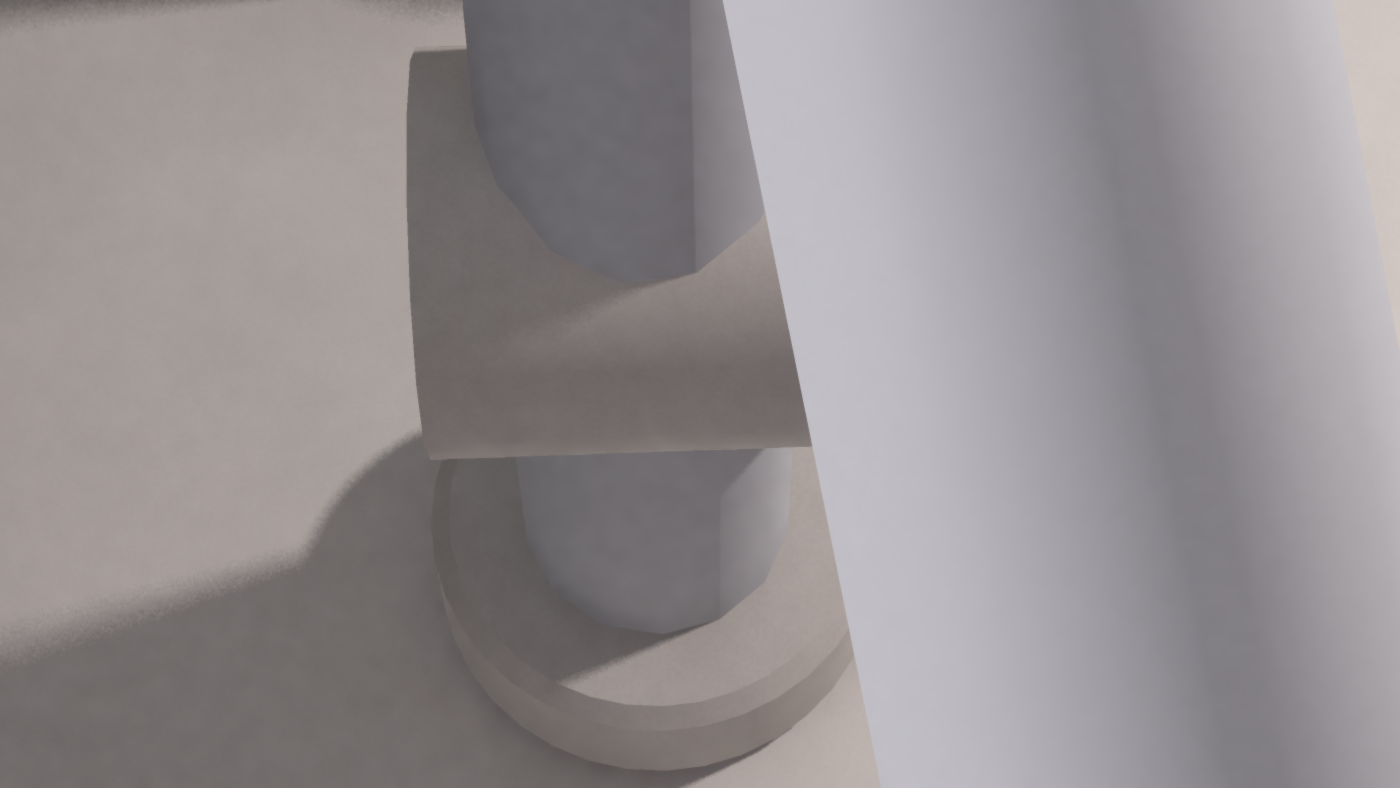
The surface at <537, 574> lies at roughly 0.707 m from the camera.
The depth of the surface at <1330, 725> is 0.297 m.
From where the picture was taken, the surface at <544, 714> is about 0.707 m away.
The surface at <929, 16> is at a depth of 0.293 m.
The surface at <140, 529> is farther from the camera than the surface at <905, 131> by 0.454 m.
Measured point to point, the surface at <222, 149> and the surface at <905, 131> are 0.510 m apart.
